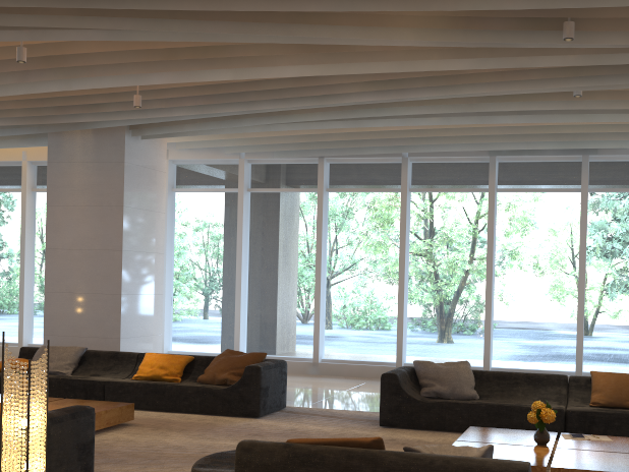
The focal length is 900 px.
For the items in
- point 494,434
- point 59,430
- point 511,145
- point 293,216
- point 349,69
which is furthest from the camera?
point 293,216

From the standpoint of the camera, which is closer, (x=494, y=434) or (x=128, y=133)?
(x=494, y=434)

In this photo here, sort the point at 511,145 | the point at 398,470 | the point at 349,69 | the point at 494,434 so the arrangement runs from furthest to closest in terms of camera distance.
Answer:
the point at 511,145
the point at 349,69
the point at 494,434
the point at 398,470

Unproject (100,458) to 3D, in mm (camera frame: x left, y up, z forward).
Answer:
(1760, -1829, 7413)

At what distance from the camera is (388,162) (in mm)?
14506

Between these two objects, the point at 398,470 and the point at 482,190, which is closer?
the point at 398,470

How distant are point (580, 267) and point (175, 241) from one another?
22.2ft

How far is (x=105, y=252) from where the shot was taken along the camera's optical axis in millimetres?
13000

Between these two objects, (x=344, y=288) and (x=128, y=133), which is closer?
(x=128, y=133)

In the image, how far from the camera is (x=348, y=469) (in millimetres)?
4900

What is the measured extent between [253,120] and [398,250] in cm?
378

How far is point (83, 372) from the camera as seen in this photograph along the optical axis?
35.9 ft

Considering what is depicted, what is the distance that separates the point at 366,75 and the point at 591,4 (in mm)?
3638

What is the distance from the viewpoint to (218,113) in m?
11.2

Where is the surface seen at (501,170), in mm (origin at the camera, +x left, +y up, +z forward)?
(-2898, 1016, 13963)

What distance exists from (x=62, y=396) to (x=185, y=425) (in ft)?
6.77

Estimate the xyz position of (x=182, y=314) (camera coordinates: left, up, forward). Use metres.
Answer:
(2.25, -1.35, 15.51)

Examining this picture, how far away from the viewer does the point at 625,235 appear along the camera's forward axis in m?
13.3

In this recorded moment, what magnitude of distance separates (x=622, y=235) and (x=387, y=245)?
3.62 metres

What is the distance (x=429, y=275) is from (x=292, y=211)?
8.27 feet

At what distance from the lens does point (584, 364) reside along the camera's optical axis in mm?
13395

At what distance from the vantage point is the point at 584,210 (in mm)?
13321

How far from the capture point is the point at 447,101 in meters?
10.4
